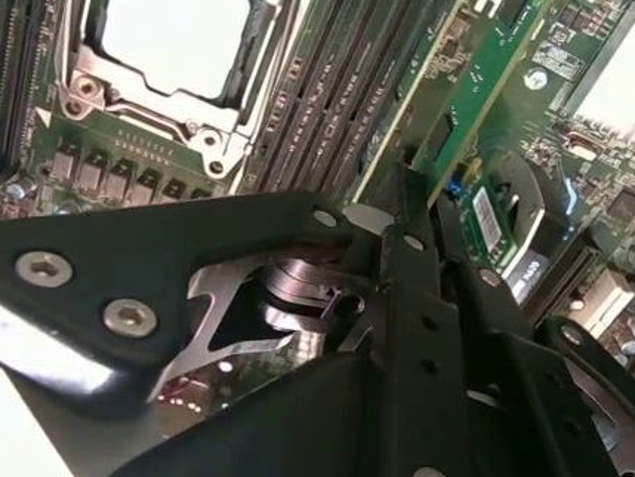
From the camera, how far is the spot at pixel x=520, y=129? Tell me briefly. It's about 214 mm away.
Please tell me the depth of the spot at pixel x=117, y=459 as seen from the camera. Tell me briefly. The camera is 72 mm from the spot at pixel x=117, y=459.
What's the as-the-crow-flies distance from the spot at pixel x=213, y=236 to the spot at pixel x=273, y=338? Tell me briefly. 24 mm
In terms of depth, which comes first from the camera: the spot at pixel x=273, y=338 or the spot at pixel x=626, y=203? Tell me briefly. The spot at pixel x=273, y=338 is closest.
